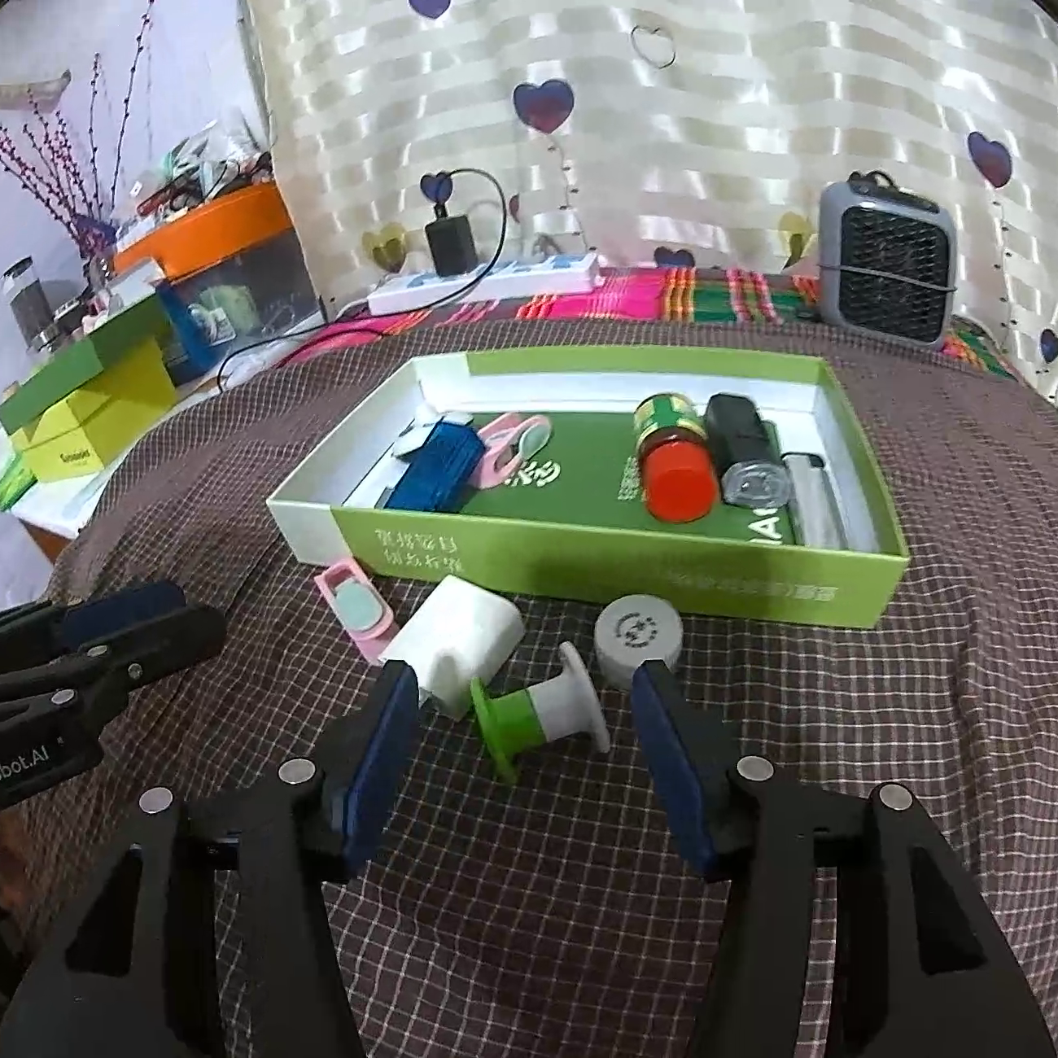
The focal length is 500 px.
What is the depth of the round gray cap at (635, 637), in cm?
15.4
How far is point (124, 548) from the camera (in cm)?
25.8
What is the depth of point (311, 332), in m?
0.539
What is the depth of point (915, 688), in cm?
12.4
